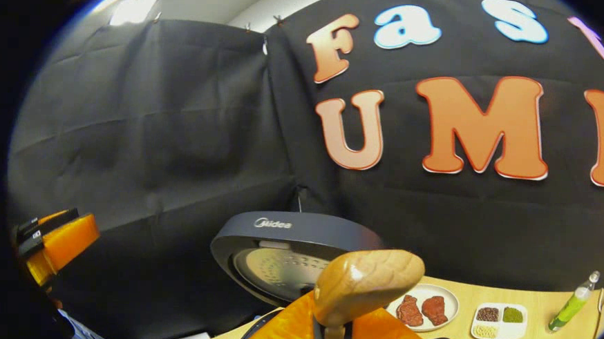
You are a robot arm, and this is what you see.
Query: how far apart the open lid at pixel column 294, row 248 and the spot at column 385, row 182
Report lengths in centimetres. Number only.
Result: 58.4
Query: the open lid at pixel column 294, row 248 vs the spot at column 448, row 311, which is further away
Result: spot at column 448, row 311
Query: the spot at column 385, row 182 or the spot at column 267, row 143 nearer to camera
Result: spot at column 385, row 182
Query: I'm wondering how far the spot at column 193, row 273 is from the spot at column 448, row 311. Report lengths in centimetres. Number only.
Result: 91.5
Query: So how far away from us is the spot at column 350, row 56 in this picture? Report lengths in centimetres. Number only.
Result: 67.9
